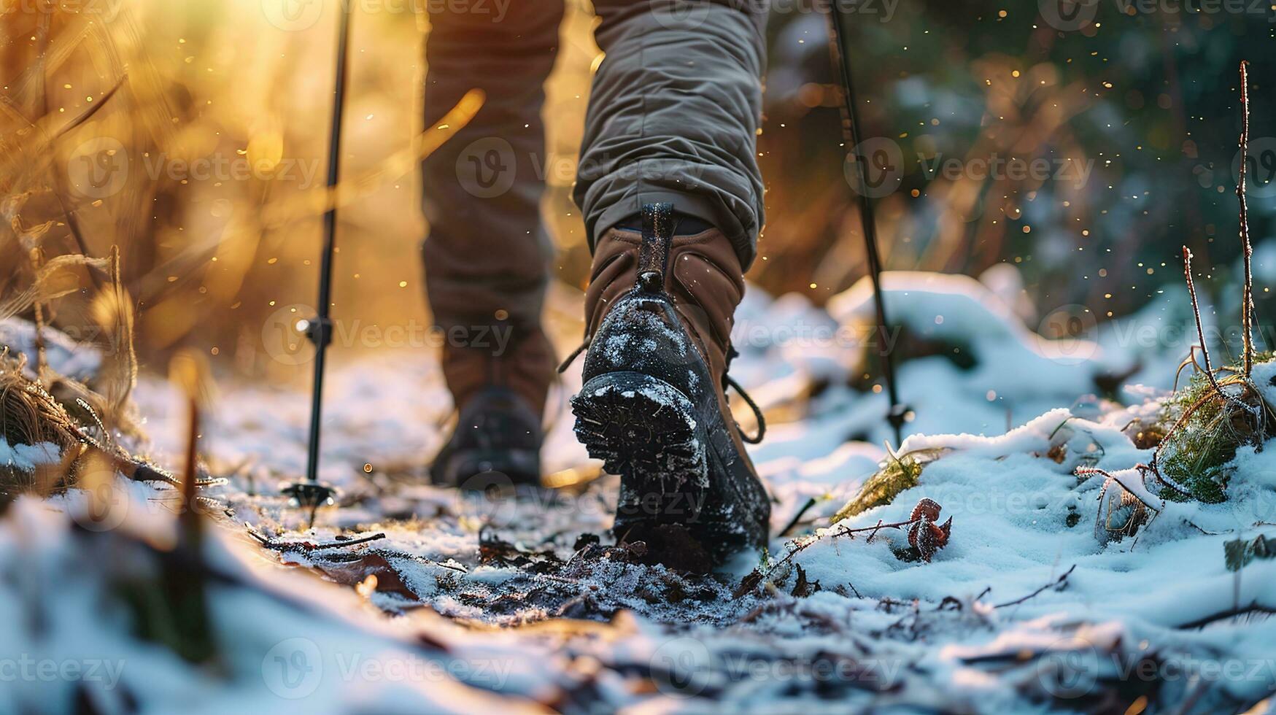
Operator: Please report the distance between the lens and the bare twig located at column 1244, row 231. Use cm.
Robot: Close to 71 cm.
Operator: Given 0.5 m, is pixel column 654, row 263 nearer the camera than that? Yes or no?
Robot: No
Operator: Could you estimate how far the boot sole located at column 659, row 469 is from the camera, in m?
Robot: Roughly 0.80 m from the viewpoint.
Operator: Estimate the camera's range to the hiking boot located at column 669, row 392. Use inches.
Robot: It's 30 in away.
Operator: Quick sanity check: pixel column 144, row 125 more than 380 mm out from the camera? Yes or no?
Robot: Yes
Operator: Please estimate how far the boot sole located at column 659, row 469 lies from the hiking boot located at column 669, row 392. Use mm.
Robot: Best guess: 63 mm.
